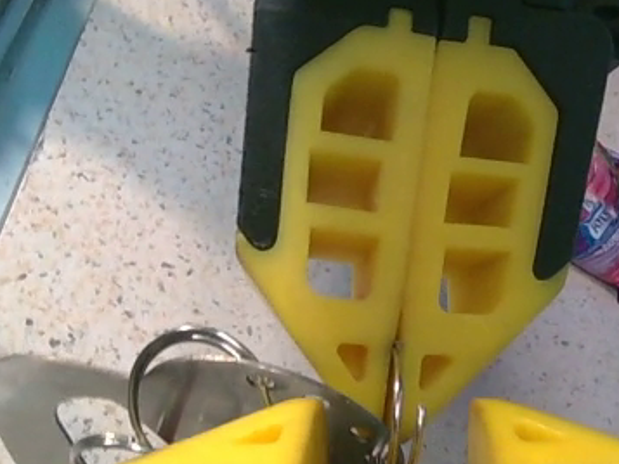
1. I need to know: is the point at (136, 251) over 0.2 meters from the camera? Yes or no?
Yes.
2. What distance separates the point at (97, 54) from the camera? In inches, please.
14.4 inches.
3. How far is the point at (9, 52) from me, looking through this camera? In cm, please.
36.0 centimeters.
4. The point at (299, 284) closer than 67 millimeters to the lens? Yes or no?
No.
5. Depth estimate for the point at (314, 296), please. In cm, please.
10.1 centimeters.
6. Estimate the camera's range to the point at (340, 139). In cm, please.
9.8 centimeters.
